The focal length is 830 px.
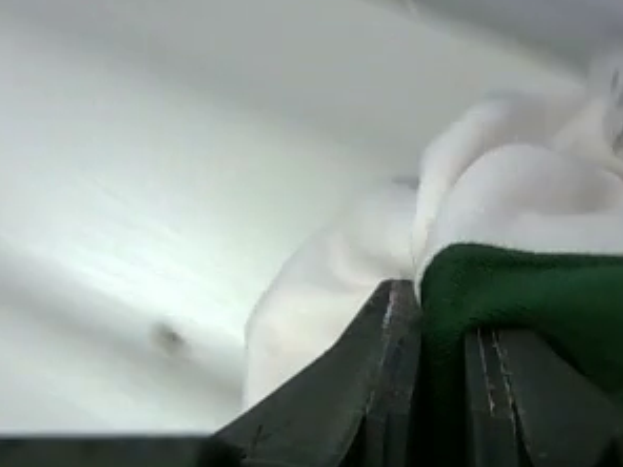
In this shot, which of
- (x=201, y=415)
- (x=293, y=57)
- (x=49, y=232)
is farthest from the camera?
(x=293, y=57)

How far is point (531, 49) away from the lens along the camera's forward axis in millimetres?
537

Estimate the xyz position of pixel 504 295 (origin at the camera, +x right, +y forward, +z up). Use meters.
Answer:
(0.030, 0.128, -0.010)

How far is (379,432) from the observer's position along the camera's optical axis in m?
0.082

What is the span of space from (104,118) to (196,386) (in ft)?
0.585

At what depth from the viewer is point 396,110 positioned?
52.0 cm

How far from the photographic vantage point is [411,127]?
51.4cm

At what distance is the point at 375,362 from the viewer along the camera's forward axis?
0.332 ft

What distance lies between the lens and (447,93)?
52.3 cm

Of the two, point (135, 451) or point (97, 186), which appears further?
point (97, 186)

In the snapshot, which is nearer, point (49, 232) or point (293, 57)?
point (49, 232)

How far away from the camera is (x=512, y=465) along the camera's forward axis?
72mm

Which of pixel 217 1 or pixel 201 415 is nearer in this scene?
pixel 201 415

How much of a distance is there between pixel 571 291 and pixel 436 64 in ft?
1.335

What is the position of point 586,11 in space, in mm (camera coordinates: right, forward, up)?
(179, 517, 145)

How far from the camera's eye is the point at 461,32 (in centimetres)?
54.2

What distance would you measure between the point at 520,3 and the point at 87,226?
1.012 feet

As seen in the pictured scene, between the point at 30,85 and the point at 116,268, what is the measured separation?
139 mm

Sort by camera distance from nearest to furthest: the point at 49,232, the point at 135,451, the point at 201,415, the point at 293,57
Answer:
1. the point at 135,451
2. the point at 201,415
3. the point at 49,232
4. the point at 293,57

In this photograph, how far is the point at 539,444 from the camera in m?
0.072

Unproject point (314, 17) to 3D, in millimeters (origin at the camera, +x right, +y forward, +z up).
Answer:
(3, 552, 144)

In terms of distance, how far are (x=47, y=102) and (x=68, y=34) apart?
0.051 metres

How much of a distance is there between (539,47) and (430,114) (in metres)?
0.096
